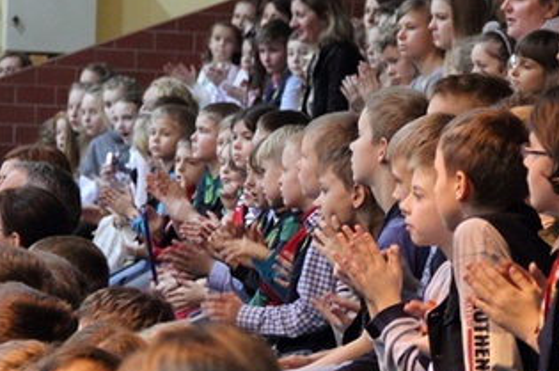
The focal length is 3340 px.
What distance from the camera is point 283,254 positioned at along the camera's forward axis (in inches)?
381

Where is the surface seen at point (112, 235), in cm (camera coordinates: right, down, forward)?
(-67, 20, 1349)

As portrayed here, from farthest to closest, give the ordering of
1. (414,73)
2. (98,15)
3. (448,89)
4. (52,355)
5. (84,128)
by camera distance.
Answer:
(98,15)
(84,128)
(414,73)
(448,89)
(52,355)

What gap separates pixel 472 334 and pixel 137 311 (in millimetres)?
1189

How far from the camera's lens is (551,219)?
7.24 m

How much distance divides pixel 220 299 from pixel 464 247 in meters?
3.11

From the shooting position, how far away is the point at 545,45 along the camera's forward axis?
972 cm

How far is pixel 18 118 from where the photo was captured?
20.3 metres

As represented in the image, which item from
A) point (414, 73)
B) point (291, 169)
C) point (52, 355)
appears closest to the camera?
point (52, 355)

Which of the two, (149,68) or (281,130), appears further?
(149,68)

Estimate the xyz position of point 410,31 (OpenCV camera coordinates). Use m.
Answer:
(0.48, -0.56, 12.18)

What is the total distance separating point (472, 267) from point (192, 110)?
837 centimetres

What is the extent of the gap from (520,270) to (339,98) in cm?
768

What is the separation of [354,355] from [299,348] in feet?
2.74

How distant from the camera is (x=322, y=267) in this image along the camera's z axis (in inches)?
356

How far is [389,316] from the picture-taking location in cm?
706

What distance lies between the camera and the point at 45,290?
7.82 meters

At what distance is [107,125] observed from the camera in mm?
17671

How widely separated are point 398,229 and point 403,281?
16.5 inches

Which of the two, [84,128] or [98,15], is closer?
[84,128]

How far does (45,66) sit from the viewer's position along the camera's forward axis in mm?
20374

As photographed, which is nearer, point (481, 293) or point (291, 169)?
point (481, 293)

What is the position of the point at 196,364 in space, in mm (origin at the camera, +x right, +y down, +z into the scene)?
(-87, 186, 3470)
